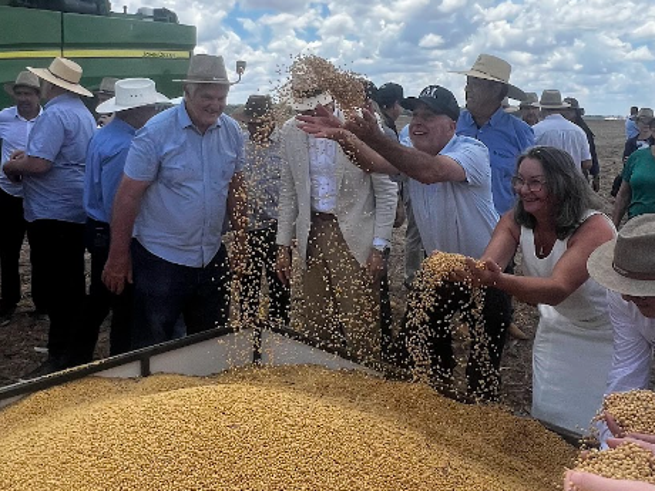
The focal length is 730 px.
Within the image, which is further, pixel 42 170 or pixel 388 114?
pixel 388 114

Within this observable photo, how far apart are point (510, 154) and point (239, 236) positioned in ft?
5.90

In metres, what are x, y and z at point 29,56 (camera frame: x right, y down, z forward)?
(-3.47, -2.20, 8.43)

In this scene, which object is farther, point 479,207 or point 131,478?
point 479,207

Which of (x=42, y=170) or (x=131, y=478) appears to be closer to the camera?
(x=131, y=478)

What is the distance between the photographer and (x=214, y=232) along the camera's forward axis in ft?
12.1

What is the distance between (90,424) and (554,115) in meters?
4.98

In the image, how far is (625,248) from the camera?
2164 millimetres

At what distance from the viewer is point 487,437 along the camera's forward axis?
257 centimetres

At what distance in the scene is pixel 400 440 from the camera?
85.5 inches

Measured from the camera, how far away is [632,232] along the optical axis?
86.6 inches

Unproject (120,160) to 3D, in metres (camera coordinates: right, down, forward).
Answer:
(-1.15, -0.47, 4.02)

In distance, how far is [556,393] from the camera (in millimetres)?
3042

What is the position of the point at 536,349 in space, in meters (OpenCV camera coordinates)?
(0.91, 0.45, 3.17)

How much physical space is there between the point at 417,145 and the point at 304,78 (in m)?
0.74

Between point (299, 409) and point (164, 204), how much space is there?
166cm

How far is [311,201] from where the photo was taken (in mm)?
3869

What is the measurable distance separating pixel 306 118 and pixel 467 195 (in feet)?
3.00

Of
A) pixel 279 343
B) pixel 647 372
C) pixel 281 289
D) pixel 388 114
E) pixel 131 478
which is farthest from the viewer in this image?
pixel 388 114

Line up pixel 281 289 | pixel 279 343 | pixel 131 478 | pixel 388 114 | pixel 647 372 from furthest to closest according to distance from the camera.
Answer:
pixel 388 114, pixel 281 289, pixel 279 343, pixel 647 372, pixel 131 478

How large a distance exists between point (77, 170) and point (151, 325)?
4.27 feet

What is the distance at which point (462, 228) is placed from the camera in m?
3.51

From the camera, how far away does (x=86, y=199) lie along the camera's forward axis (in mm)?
4114
